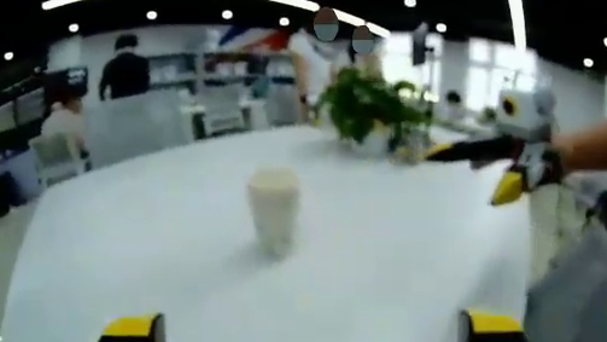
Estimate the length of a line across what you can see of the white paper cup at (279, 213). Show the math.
Physical size ≈ 6.1 cm
Opposite edges: (251, 213), (297, 213)
Size in pixels = 297 − 251 = 46 px
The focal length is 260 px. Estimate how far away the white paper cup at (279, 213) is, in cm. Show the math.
Depth = focal length × physical size / size in pixels = 260 × 6.1 / 46 = 34.5 cm
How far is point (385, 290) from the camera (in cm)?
30.6
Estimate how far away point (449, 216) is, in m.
0.483
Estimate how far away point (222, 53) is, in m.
4.577
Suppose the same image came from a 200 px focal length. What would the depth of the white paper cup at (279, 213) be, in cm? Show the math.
Depth = focal length × physical size / size in pixels = 200 × 6.1 / 46 = 26.5 cm
